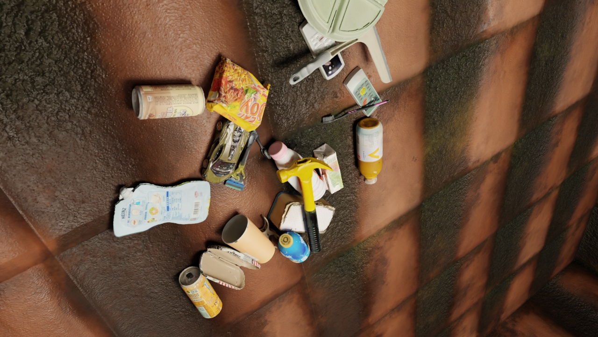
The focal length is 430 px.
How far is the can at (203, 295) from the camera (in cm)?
103.7
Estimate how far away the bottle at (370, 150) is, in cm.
114.1
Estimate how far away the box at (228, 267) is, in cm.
103.8
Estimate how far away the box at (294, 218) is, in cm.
110.7
